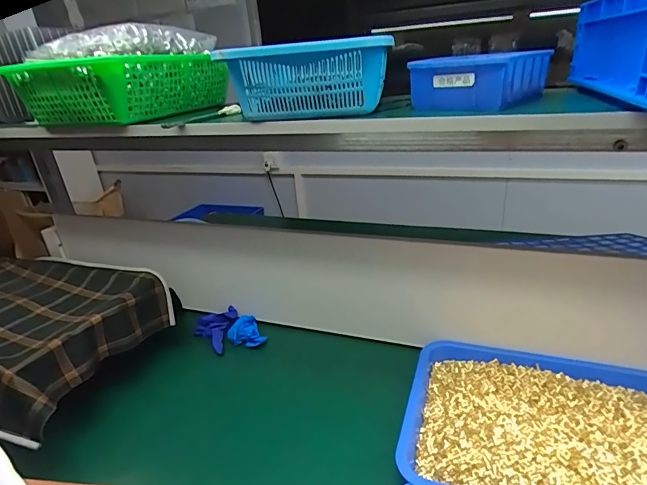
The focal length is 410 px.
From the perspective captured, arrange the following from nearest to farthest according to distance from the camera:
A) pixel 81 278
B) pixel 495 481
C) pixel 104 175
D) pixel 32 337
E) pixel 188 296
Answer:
pixel 495 481
pixel 32 337
pixel 81 278
pixel 188 296
pixel 104 175

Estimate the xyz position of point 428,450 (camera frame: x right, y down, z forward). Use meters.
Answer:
(0.146, 0.289, 0.565)

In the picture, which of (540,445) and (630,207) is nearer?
(540,445)

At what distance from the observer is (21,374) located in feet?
1.889

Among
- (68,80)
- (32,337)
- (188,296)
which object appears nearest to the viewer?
(68,80)

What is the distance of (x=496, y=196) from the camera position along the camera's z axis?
203.5cm

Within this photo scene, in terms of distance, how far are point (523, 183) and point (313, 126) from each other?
1.724m

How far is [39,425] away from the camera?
0.560m

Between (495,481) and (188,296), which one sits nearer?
(495,481)

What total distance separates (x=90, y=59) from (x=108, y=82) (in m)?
0.035

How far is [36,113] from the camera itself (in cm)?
67.5

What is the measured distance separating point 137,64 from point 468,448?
70.8 centimetres

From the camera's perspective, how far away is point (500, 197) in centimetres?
202.6

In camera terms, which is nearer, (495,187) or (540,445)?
(540,445)

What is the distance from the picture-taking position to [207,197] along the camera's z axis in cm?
263.3

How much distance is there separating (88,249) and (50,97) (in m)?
0.443

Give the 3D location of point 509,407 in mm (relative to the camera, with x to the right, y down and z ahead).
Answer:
(276, 245, 602)

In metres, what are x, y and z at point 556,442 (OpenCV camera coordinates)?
(0.313, 0.268, 0.544)

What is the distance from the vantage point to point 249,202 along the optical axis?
2.597 m

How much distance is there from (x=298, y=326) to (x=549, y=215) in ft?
5.395

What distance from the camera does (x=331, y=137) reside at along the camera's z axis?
0.560 metres

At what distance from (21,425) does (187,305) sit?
0.428 metres

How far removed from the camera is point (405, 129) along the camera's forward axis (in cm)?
51.6
